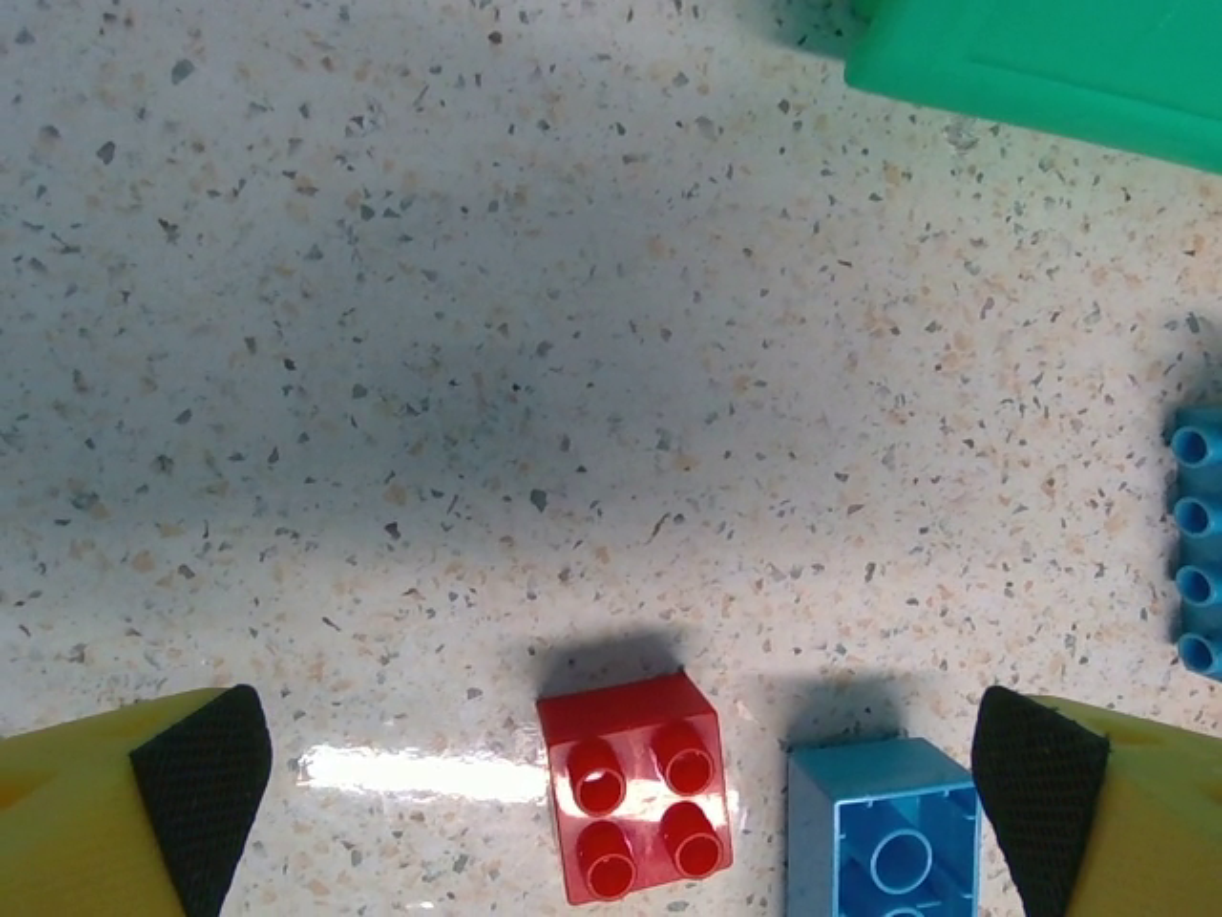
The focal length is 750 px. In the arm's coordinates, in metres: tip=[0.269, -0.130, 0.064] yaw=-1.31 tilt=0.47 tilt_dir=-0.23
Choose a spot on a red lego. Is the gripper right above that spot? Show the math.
Red lego: pixel (634, 749)
Where the gripper would land: (558, 613)
Offset right in the picture ≈ 0.012 m
Offset up in the picture ≈ -0.022 m
Picture right, in the arm's axes = (cos(yaw), sin(yaw)) = (cos(-1.31), sin(-1.31)) = (0.258, -0.966)
Picture up, in the arm's axes = (-sin(yaw), cos(yaw)) = (0.966, 0.258)
Move = offset right · picture right + offset up · picture up = 0.012 · (0.258, -0.966) + (-0.022) · (0.966, 0.258) = (-0.018, -0.017) m
Goal = tip + move = (0.269, -0.130) + (-0.018, -0.017) = (0.251, -0.147) m
Length of the move = √((-0.018)² + (-0.017)²) = 0.025 m
Lined up (within 0.02 m)? 0.025 ≥ 0.02, so no
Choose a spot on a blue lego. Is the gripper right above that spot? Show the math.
Blue lego: pixel (884, 812)
Where the gripper would land: (558, 613)
Offset right in the picture ≈ 0.064 m
Offset up in the picture ≈ -0.041 m
Picture right, in the arm's axes = (cos(yaw), sin(yaw)) = (cos(-1.31), sin(-1.31)) = (0.258, -0.966)
Picture up, in the arm's axes = (-sin(yaw), cos(yaw)) = (0.966, 0.258)
Move = offset right · picture right + offset up · picture up = 0.064 · (0.258, -0.966) + (-0.041) · (0.966, 0.258) = (-0.023, -0.072) m
Goal = tip + move = (0.269, -0.130) + (-0.023, -0.072) = (0.246, -0.202) m
Length of the move = √((-0.023)² + (-0.072)²) = 0.076 m
Lined up (within 0.02 m)? 0.076 ≥ 0.02, so no
